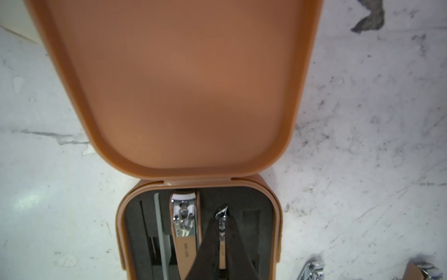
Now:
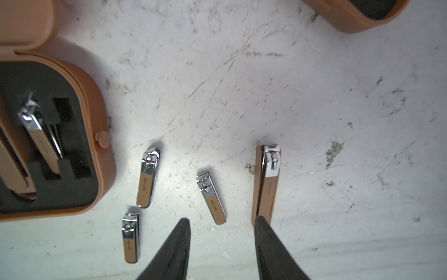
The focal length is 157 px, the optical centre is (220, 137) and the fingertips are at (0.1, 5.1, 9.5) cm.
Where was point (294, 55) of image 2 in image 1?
out of view
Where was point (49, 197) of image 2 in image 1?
out of view
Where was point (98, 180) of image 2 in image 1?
out of view
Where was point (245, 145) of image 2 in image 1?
[397, 261]
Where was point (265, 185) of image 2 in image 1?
out of view
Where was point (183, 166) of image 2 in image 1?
[334, 278]
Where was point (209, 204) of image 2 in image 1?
out of view
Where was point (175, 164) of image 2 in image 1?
[327, 276]
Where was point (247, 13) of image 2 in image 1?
[431, 151]
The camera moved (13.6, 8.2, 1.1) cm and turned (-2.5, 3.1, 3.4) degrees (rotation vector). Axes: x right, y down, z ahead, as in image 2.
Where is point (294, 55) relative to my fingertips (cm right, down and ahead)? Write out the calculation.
Match in image 1: out of view, so can't triangulate
Depth ≈ 13.0 cm
Right of the camera ≈ 6.1 cm
Down from the camera ≈ -6.3 cm
From the fingertips = (right, down, depth) − fingertips = (6.1, -6.3, 13.0) − (0.1, 5.1, 9.5) = (6.0, -11.4, 3.5) cm
Between the fingers? no
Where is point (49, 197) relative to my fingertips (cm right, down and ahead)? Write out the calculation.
Match in image 1: out of view, so can't triangulate
Depth ≈ 12.3 cm
Right of the camera ≈ -13.5 cm
Down from the camera ≈ 4.4 cm
From the fingertips = (right, down, depth) − fingertips = (-13.5, 4.4, 12.3) − (0.1, 5.1, 9.5) = (-13.6, -0.7, 2.8) cm
Between the fingers? no
